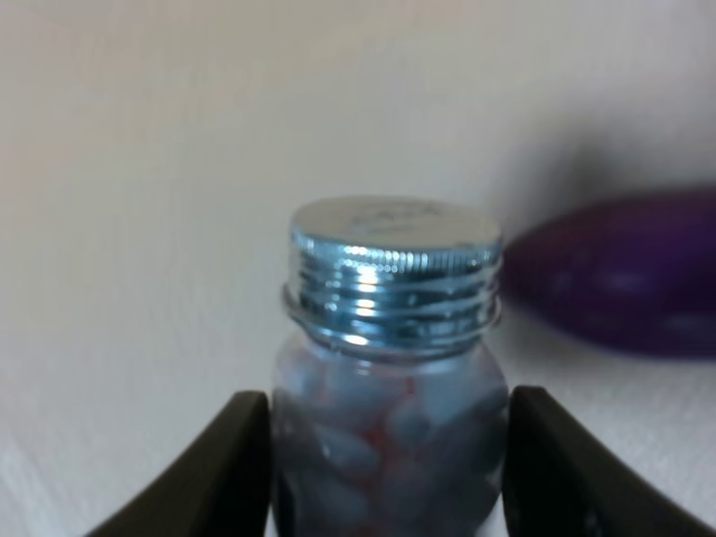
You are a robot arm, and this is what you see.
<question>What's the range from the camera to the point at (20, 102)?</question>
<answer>Depth: 21.3 centimeters.</answer>
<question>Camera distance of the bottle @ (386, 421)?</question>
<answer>Roughly 9.5 centimeters.</answer>
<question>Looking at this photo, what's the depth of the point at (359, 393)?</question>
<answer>Close to 9.6 centimeters.</answer>
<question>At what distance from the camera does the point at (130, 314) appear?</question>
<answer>Roughly 22.2 centimeters from the viewpoint.</answer>
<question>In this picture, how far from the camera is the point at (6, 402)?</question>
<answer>Somewhere near 23.7 centimeters.</answer>
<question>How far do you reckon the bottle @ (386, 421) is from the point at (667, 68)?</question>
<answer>That's roughly 13.9 centimeters.</answer>
